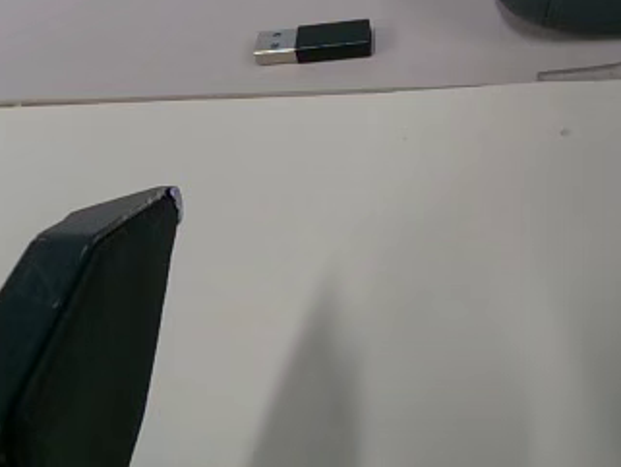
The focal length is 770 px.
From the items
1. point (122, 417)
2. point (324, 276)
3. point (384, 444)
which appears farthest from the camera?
point (324, 276)

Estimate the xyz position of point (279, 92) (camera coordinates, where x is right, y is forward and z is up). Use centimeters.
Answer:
(-0.8, 21.2, 3.9)

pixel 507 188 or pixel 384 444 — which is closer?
pixel 384 444

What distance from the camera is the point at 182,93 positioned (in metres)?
0.220

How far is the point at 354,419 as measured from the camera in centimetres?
13.2

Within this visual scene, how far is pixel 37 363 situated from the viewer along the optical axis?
65 millimetres

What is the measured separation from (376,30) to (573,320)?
0.406 feet

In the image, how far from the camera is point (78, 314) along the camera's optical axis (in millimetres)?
71

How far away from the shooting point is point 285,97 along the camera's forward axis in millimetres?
209

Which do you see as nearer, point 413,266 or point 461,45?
point 413,266

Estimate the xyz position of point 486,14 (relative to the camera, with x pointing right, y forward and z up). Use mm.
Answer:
(53, 225, 66)

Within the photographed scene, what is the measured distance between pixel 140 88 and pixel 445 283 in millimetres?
121

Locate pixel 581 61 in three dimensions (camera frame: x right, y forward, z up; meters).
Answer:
(0.074, 0.201, 0.047)

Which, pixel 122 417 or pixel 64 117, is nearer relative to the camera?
pixel 122 417

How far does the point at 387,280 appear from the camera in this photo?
0.152m

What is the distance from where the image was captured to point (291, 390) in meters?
0.139

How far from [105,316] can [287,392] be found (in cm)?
6.6

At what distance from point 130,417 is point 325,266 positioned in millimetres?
77

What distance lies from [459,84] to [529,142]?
3.4 cm

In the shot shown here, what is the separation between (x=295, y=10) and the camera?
24.3 centimetres

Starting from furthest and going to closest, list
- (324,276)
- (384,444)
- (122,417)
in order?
(324,276) → (384,444) → (122,417)

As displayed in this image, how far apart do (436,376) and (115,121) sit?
122 millimetres

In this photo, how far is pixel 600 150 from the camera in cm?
17.0
